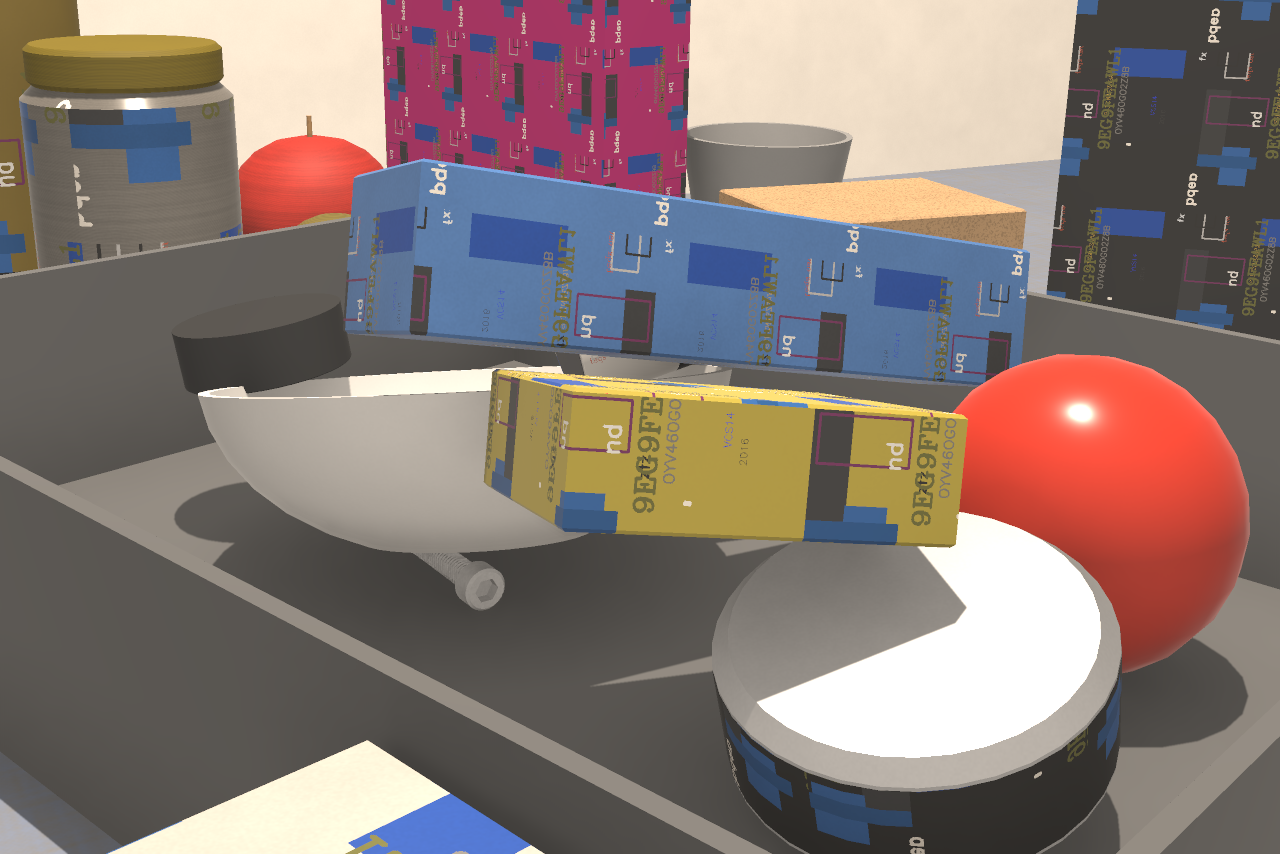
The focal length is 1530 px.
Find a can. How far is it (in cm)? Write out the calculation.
Position in the image: (921, 694)
Opposite edges: (714, 683), (1121, 683)
Span in pixels = 1121 − 714 = 407 px
Physical span ≈ 8.1 cm
Distance = focal length × physical span / span in pixels = 1530 × 8.1 / 407 = 30.4 cm
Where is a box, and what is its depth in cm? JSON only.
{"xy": [672, 279], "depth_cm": 37.4}
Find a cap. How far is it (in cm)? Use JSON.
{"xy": [262, 343], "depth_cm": 44.8}
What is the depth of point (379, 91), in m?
0.978
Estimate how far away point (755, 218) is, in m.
0.385
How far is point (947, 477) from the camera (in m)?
0.313
